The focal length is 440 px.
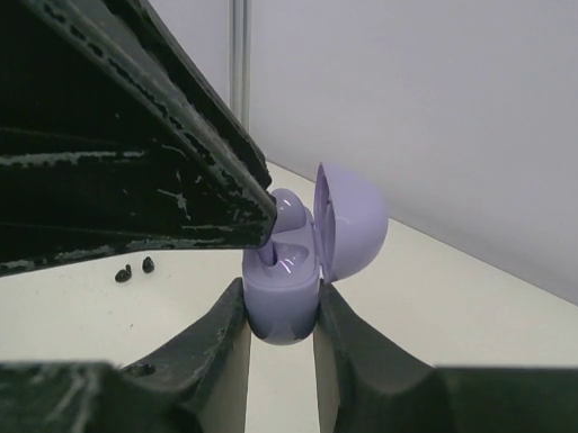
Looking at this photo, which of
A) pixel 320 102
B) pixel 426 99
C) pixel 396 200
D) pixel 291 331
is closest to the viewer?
pixel 291 331

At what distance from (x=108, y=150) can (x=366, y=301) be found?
1.575 ft

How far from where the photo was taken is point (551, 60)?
0.518m

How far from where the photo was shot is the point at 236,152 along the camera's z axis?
3.62 inches

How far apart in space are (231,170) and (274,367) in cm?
37.5

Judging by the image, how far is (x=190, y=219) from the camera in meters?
0.091

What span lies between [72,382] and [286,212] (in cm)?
9.6

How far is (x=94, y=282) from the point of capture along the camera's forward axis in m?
0.517

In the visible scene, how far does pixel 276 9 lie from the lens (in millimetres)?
782

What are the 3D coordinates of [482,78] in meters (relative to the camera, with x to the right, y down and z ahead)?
(0.252, -0.180, 0.577)

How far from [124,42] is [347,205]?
0.208ft

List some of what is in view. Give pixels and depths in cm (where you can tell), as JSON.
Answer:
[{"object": "earbud", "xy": [284, 212]}, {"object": "lilac charging case", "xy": [282, 301], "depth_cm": 10.9}]

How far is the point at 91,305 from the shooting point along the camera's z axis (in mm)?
484

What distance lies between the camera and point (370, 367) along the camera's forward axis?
77 millimetres

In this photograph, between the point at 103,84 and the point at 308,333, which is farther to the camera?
the point at 308,333

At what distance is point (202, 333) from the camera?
0.314 ft

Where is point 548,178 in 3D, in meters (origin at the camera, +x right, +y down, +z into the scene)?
(0.330, -0.049, 0.557)

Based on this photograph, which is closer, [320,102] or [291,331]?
[291,331]
